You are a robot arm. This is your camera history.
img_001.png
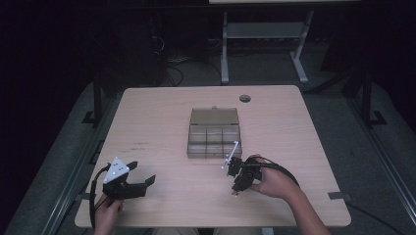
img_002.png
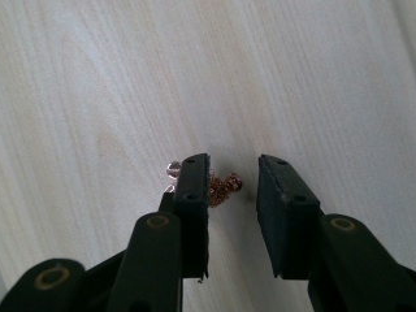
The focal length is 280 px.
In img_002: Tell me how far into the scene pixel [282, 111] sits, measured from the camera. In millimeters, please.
113

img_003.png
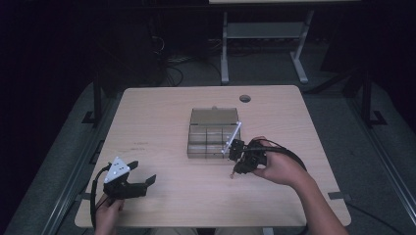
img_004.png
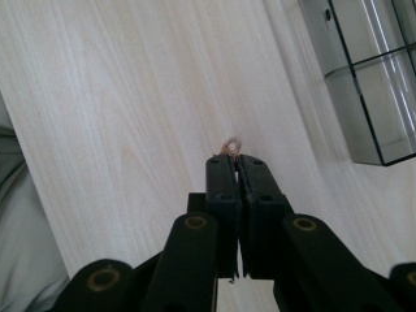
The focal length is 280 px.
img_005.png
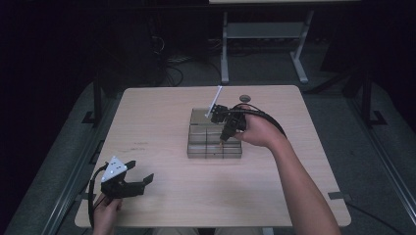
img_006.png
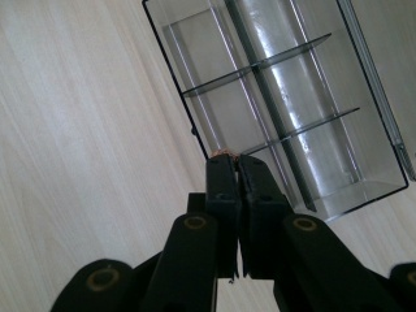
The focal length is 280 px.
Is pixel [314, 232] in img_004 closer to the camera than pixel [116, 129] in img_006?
yes

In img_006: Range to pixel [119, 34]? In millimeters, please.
225

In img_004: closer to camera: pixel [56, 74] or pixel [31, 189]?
pixel [56, 74]

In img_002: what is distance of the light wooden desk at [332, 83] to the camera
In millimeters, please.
111

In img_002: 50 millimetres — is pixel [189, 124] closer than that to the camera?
no

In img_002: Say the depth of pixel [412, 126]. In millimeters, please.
109

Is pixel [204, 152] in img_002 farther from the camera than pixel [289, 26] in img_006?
no

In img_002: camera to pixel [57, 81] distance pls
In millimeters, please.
119

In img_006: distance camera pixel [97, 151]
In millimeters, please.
228

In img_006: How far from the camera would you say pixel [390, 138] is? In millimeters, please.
195

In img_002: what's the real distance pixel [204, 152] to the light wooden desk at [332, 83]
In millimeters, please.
57

